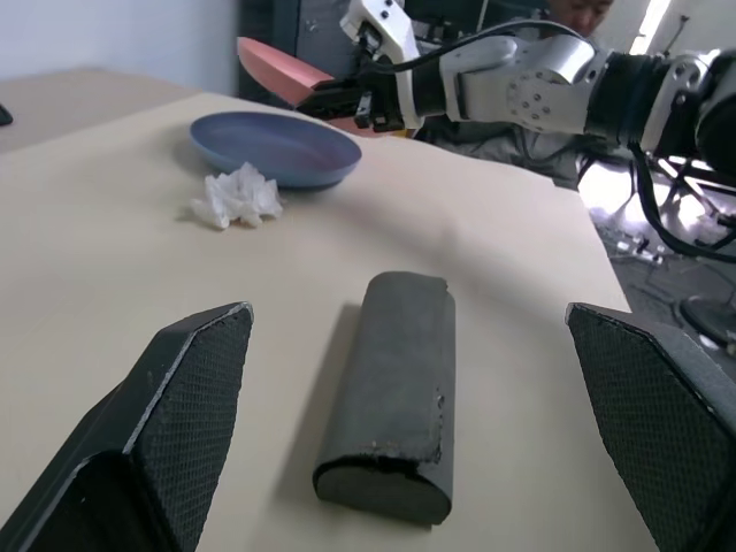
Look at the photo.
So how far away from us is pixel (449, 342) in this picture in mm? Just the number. 272
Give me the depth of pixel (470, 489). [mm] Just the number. 219
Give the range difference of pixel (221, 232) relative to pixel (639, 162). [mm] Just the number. 64
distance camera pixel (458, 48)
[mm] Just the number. 365
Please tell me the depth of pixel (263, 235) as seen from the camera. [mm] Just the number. 397
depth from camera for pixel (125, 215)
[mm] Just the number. 385
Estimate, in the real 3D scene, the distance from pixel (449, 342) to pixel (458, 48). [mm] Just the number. 245
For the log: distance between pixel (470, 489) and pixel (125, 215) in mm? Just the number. 344
